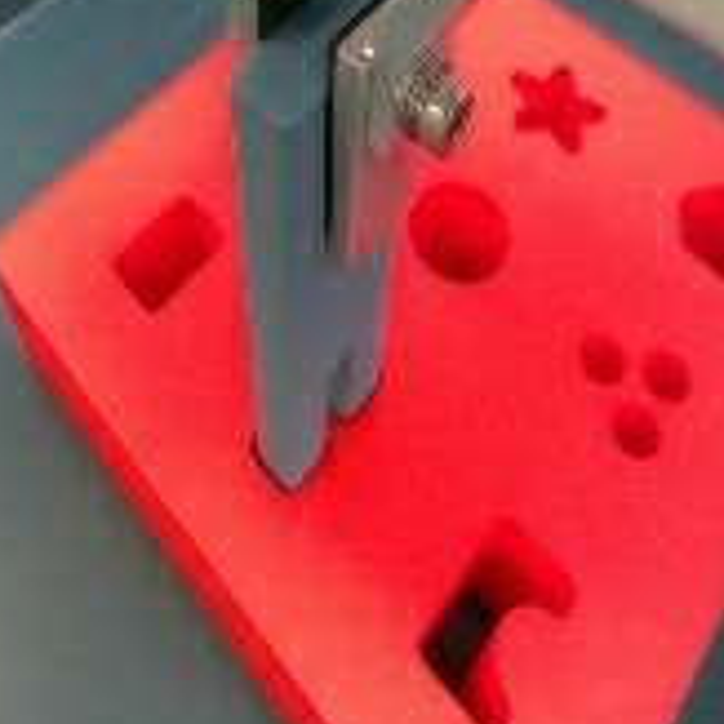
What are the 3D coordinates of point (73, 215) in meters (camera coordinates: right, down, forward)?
(-0.104, -0.039, 0.238)

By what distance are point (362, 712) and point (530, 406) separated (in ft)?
0.287

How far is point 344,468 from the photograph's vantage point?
20.8 cm

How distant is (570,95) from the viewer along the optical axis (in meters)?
0.286

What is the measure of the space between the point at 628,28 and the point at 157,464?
31.1cm

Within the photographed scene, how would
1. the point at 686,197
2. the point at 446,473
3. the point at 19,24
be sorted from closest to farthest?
the point at 446,473, the point at 686,197, the point at 19,24

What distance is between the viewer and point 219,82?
0.888ft

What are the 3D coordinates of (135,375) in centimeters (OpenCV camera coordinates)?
(-7.2, 0.3, 21.4)

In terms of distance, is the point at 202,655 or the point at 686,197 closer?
the point at 202,655

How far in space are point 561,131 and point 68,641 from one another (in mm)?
232

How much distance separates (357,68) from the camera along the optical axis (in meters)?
0.115

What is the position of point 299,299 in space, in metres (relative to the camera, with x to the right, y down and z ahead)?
(-0.014, -0.010, 0.151)

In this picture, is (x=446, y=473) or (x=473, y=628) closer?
(x=446, y=473)

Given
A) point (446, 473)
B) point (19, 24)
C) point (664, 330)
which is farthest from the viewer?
point (19, 24)

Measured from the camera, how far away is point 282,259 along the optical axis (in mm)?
140

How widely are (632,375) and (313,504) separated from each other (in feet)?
0.351

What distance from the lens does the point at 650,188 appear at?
263 millimetres

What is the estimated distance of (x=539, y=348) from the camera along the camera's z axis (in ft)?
0.757

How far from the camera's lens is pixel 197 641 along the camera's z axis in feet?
0.753

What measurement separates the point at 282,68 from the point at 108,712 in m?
0.170

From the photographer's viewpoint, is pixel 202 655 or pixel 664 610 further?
pixel 202 655

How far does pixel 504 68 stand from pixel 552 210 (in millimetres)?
58

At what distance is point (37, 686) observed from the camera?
8.61 inches
